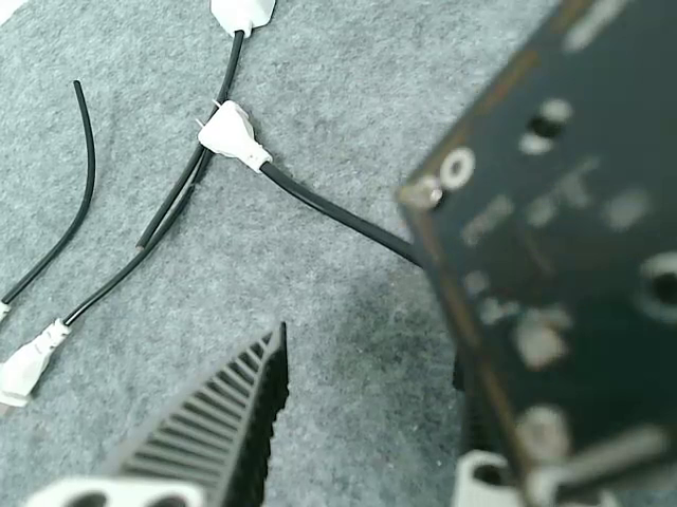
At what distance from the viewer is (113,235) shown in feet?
0.67

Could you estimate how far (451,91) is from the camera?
0.17m

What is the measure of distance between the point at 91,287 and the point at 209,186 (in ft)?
0.21

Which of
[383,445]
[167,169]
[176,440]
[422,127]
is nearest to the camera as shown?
[176,440]

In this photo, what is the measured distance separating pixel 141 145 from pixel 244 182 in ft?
0.21

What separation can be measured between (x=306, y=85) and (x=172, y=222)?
7.8 centimetres

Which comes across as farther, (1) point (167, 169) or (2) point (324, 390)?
(1) point (167, 169)

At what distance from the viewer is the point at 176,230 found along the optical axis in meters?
0.19

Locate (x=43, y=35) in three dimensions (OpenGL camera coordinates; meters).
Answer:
(-0.169, 0.127, -0.275)

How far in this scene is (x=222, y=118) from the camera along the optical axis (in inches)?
7.39

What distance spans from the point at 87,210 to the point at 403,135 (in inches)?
5.70

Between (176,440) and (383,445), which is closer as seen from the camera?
(176,440)

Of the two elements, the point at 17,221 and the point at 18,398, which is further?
the point at 17,221

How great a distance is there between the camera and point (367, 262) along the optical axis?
0.16 metres

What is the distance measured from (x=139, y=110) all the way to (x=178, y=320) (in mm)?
109

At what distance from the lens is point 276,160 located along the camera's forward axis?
0.618 ft

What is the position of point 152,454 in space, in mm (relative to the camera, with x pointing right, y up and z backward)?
(-32, -35, -85)

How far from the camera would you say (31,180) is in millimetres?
236

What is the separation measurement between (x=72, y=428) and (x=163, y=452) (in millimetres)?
119

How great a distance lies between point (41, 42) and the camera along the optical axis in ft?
0.90

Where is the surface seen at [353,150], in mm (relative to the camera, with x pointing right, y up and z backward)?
(7, 39, -177)

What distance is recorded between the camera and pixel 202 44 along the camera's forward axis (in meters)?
0.23

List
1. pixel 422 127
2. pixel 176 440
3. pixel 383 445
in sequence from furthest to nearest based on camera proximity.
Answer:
pixel 422 127 > pixel 383 445 > pixel 176 440
